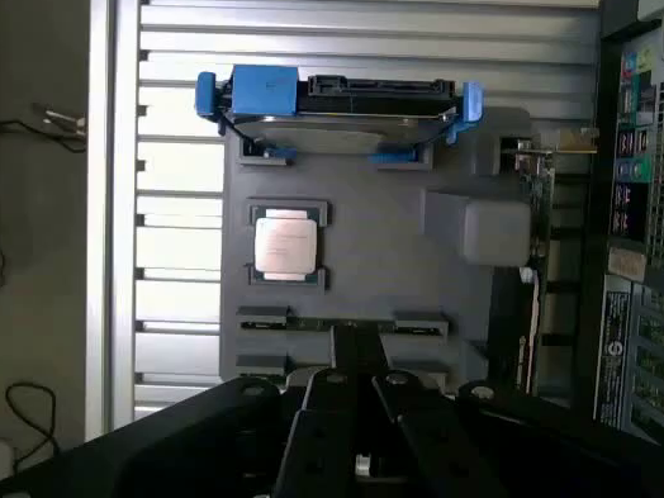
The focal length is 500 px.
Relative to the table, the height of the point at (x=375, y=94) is 16 centimeters.
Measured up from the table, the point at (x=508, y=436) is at 27 centimeters.
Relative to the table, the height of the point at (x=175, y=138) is 0 centimeters.
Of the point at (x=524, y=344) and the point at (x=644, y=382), the point at (x=524, y=344) is higher.
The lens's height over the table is 36 centimeters.
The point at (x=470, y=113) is 17 centimeters above the table.
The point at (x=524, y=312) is 8 centimeters above the table.
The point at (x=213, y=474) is 27 centimeters above the table.
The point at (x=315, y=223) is 2 centimeters above the table.
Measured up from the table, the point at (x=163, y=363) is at 0 centimeters.
